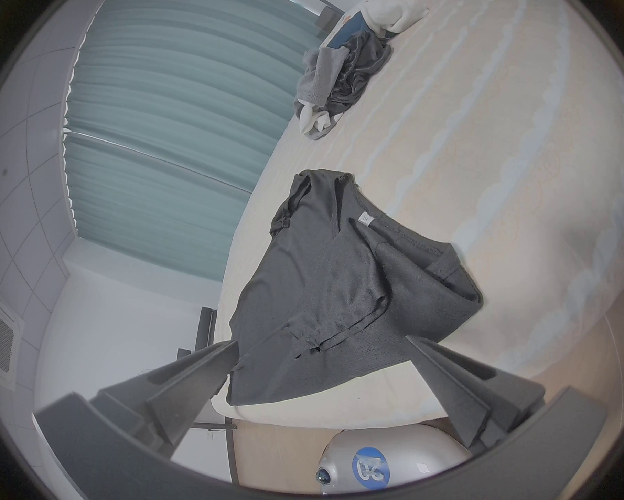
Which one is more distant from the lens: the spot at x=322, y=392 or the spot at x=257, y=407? The spot at x=257, y=407
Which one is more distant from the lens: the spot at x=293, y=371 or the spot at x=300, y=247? The spot at x=300, y=247
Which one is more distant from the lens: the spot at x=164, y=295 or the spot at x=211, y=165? The spot at x=164, y=295
